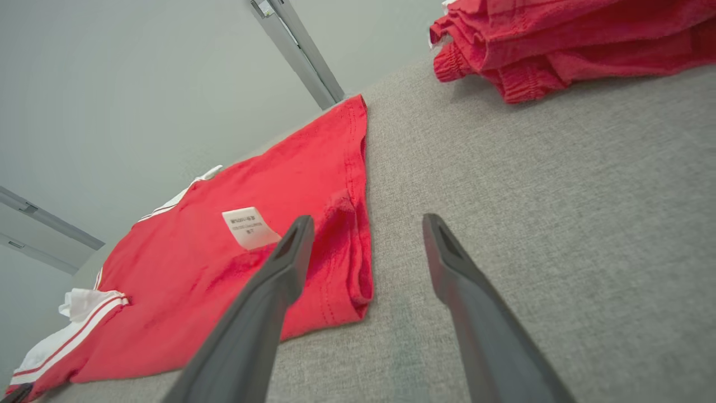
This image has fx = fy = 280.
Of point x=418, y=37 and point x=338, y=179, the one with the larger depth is point x=418, y=37.
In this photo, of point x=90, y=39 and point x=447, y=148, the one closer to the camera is point x=447, y=148.
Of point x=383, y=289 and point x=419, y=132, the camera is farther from point x=419, y=132.
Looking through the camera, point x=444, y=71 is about 19.0cm away.
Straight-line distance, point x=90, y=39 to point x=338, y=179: 70.5cm.
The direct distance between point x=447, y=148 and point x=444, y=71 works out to 5.6cm.
